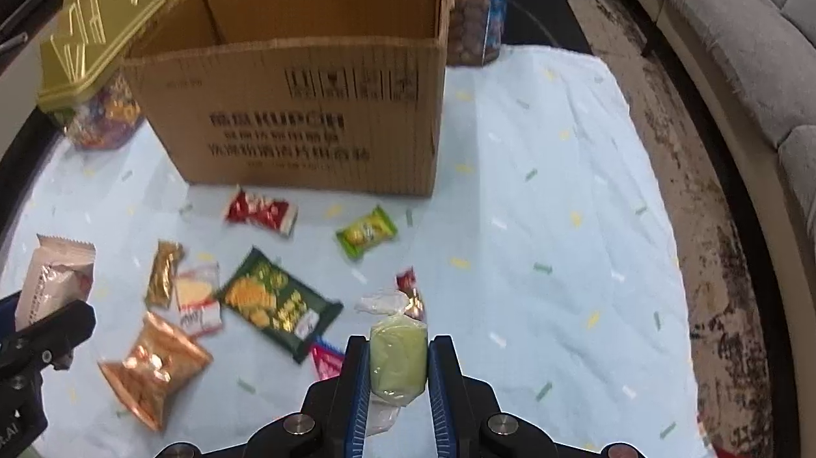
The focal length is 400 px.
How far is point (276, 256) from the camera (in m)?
0.307
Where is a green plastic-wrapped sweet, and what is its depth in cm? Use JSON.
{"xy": [398, 339], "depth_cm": 11.5}
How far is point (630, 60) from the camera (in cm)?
108.8
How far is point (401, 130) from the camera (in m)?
0.260
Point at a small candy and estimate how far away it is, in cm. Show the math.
Position in the image: (369, 230)
Opposite edges: (343, 248), (389, 219)
Size in the image = sqrt((389 - 343)**2 + (248 - 219)**2) = 54 px
Real size ~ 4.3 cm
Depth = focal length * real size / size in the image = 400 * 4.3 / 54 = 31.9 cm
